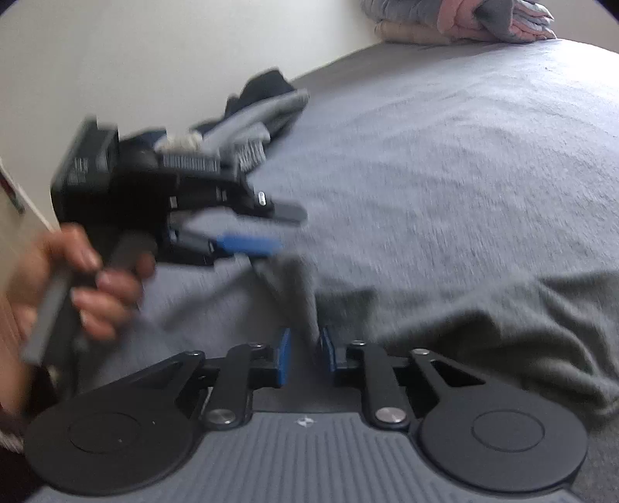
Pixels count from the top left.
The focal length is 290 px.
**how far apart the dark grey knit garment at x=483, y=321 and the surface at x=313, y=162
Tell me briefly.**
Close to 312 millimeters.

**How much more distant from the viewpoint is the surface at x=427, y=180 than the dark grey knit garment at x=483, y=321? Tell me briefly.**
134 millimeters behind.

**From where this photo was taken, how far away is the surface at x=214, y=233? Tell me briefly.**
Close to 349 millimeters.

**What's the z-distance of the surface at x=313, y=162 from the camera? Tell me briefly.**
372 millimeters.

